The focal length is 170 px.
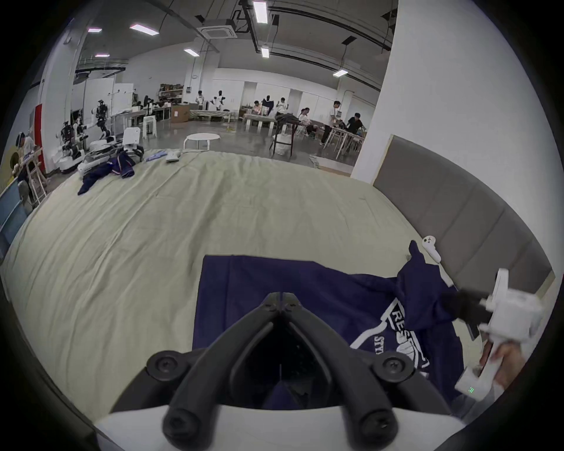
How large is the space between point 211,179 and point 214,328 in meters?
0.512

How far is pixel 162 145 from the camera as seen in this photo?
245.0cm

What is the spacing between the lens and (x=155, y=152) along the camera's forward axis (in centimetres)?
73.0

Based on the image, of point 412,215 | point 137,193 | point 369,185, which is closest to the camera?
point 137,193

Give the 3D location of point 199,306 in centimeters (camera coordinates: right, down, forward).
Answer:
(-13.4, 13.1, 23.0)

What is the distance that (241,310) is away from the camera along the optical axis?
9.48 inches

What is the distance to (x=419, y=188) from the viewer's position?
2.083 ft

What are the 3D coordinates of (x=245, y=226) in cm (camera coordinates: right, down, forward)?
(-9.1, 0.1, 41.0)

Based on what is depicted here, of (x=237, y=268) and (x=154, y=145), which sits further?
(x=154, y=145)

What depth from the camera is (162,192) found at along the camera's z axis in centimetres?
44.3

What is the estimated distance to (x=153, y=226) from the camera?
1.087 feet

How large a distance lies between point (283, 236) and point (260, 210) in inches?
4.69

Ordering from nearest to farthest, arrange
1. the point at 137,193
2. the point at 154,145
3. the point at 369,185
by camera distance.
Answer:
the point at 137,193
the point at 369,185
the point at 154,145

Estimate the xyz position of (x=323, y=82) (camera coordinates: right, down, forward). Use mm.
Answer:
(1814, -6313, 5376)

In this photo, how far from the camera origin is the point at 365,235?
500 millimetres

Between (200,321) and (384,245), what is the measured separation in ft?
1.780

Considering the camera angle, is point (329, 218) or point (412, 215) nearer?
point (329, 218)

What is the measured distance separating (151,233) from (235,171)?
0.439 meters

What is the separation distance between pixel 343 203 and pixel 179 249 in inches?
23.21

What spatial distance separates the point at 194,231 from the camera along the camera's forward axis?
355mm

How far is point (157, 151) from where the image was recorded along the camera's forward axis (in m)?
0.759

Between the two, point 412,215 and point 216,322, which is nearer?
point 216,322

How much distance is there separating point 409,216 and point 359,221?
0.408m
